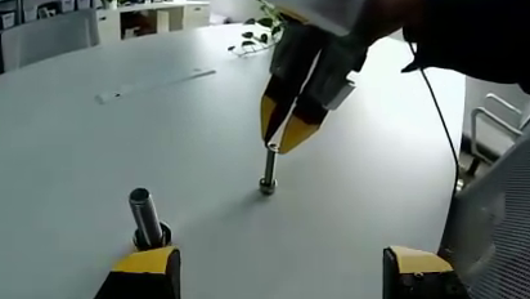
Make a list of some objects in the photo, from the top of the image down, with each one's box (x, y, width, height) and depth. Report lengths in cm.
1. metal cylinder: [260, 143, 18, 52]; 29.5 cm
2. metal cylinder: [129, 188, 36, 59]; 19.3 cm

